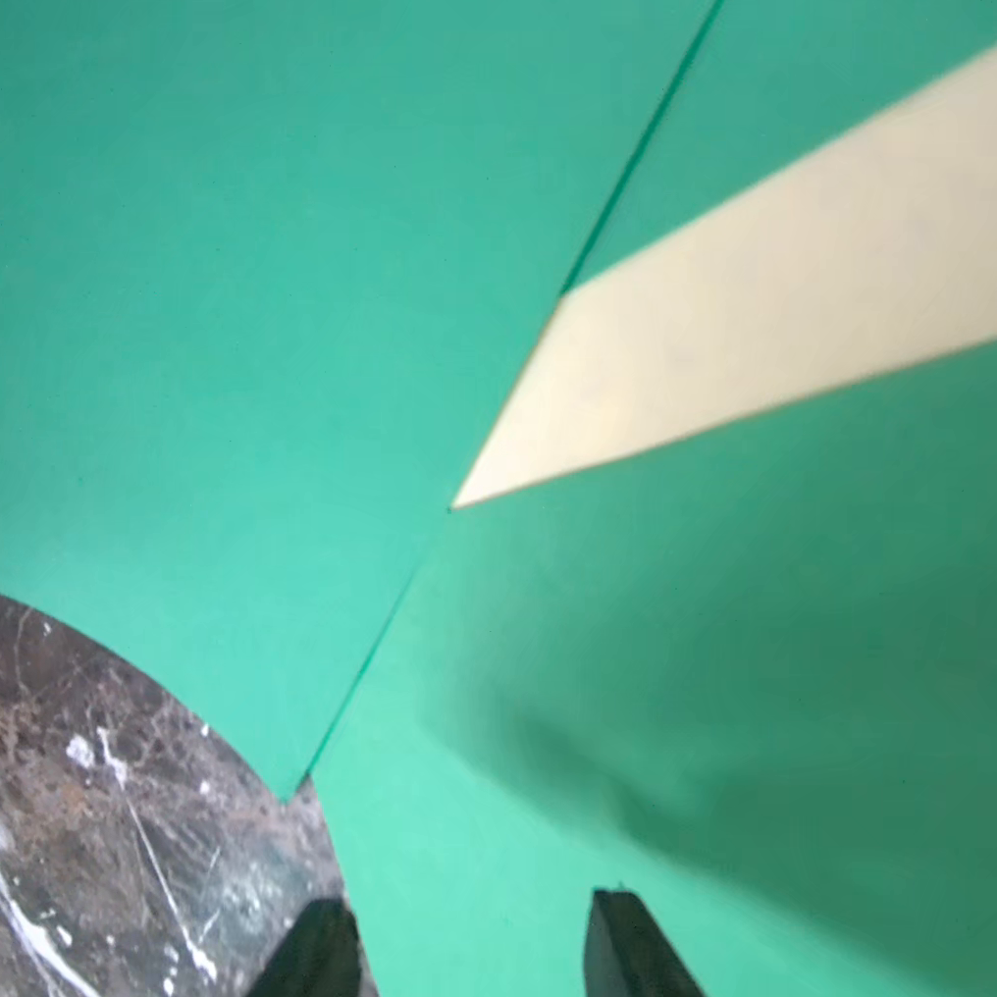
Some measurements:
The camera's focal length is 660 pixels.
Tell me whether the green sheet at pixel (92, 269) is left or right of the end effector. Left.
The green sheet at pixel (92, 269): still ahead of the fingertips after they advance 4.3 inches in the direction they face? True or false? False.
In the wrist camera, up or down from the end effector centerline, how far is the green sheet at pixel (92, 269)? Up by 3.0 inches.
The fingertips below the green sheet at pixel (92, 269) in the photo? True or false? True.
